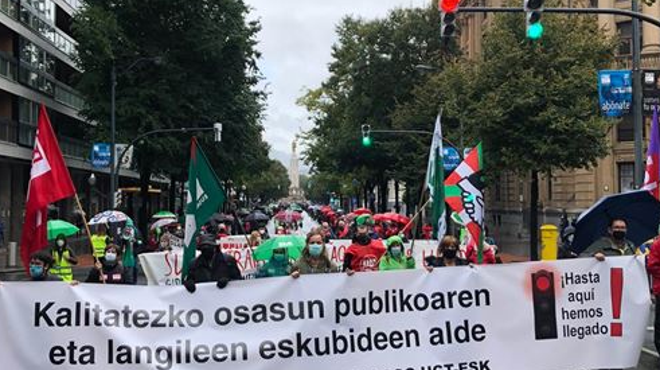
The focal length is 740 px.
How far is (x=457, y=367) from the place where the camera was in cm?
679

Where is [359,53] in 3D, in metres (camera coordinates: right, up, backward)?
(1.94, 8.64, -48.57)

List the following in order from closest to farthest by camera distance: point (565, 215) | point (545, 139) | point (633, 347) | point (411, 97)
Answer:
point (633, 347) < point (545, 139) < point (565, 215) < point (411, 97)

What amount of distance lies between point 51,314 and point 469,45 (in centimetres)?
5684

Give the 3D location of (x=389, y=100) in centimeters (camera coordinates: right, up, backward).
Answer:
(390, 560, -4901)

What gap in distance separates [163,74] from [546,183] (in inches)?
883

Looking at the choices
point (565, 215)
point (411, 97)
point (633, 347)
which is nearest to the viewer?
point (633, 347)

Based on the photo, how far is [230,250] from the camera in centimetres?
1471

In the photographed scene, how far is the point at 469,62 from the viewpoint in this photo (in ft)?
108

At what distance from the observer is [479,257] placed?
10521mm

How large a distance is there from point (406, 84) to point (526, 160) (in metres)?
24.9

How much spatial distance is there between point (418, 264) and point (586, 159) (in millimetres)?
11904

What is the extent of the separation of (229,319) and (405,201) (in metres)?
47.1

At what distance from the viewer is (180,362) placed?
20.7 feet

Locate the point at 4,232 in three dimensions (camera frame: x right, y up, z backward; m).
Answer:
(-16.23, -2.35, -36.63)

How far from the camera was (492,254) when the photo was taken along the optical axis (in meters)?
12.2

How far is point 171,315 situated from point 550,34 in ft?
70.6

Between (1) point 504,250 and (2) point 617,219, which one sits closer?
(2) point 617,219

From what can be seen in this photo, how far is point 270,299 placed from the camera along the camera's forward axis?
6.64 metres

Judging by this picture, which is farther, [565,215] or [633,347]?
[565,215]

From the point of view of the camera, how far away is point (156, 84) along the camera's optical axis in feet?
113

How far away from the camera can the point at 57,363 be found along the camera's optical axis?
20.3ft

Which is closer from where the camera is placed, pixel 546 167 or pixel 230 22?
pixel 546 167
